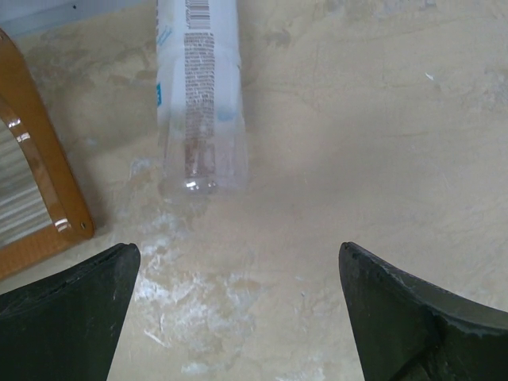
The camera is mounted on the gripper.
How long is a straight line from the fingertips to the bottle at (x=198, y=87)? Answer in cm. Leave out the unit. -> 12.7
